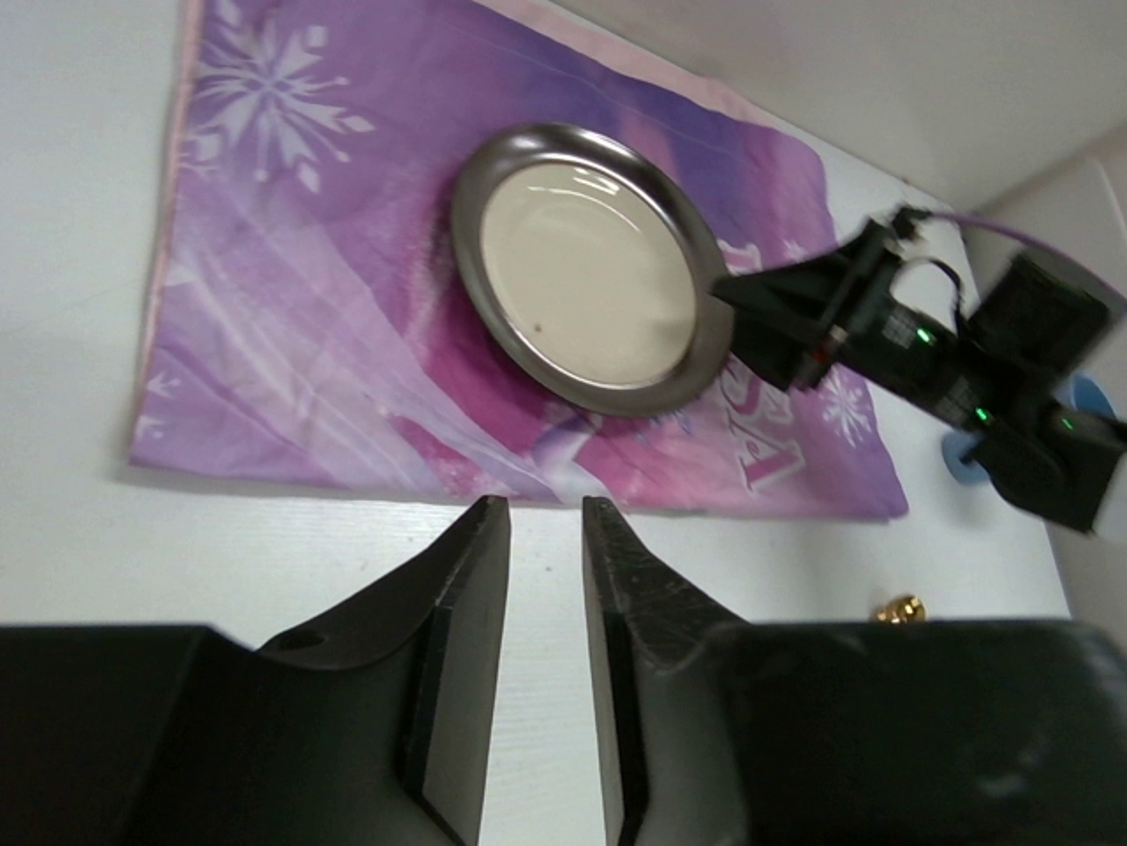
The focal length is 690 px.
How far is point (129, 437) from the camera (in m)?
0.316
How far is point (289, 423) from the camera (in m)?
0.347
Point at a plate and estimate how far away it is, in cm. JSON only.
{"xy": [589, 263], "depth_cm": 49.1}
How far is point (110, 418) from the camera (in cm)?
31.4
